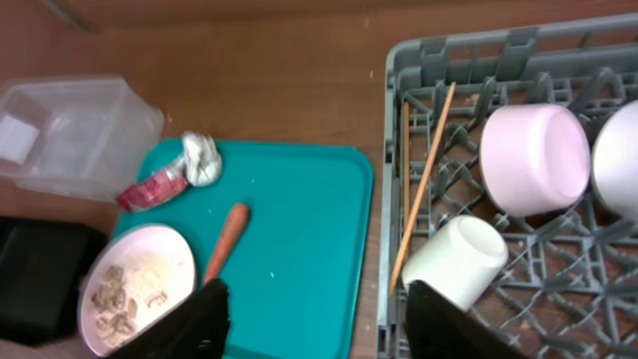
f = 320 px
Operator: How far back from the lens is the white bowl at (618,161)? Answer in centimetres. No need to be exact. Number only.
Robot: 29
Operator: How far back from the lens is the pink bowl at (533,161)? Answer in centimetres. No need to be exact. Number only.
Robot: 29
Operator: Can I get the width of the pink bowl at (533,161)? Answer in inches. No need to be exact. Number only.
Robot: 4
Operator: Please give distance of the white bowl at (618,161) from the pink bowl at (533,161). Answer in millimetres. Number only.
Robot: 74
